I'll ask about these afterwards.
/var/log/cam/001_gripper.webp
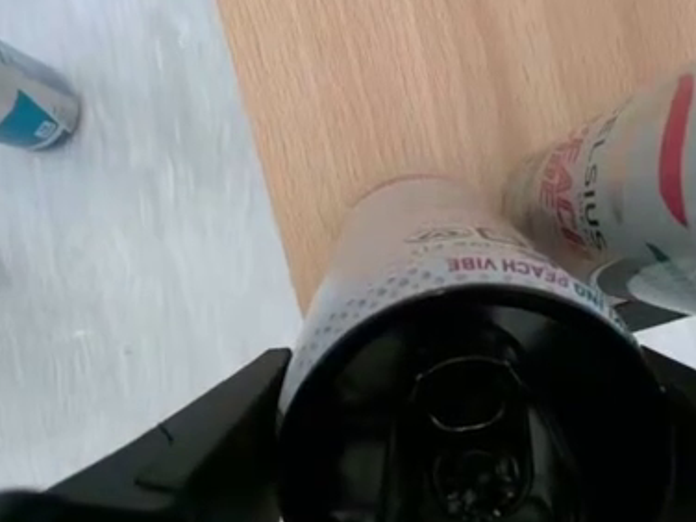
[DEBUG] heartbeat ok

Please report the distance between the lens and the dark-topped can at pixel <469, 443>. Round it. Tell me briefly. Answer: Roughly 3 inches.
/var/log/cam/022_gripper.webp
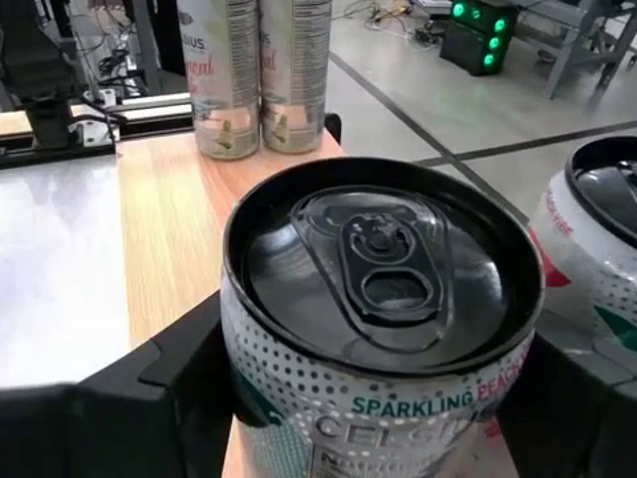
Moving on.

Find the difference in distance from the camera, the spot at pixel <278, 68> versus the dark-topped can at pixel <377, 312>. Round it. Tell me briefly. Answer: Around 10 inches deeper.
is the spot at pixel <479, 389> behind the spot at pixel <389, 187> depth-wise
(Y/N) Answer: N
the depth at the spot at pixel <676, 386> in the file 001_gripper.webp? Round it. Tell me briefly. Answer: Depth: 3 inches.
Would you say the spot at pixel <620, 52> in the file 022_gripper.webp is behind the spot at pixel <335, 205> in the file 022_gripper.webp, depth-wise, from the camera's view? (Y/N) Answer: Y
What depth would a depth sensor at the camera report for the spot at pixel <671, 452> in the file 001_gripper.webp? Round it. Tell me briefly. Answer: About 3 inches.
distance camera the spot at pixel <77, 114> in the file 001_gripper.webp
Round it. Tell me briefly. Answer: 15 inches, roughly.
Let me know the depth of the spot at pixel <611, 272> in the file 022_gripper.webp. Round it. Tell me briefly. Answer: Somewhere near 3 inches.
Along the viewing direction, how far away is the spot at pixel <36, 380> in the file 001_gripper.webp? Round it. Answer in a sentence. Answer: Its depth is about 16 inches.
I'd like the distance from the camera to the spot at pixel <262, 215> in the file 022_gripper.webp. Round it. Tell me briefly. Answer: Somewhere near 3 inches.
